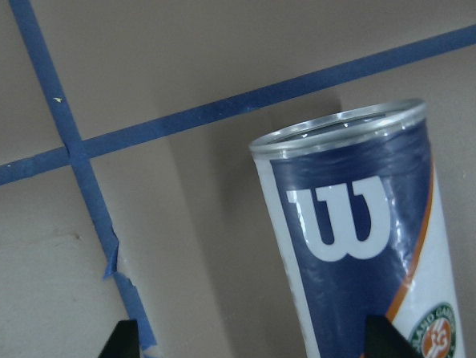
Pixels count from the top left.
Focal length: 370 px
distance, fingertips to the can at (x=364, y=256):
5.7 cm
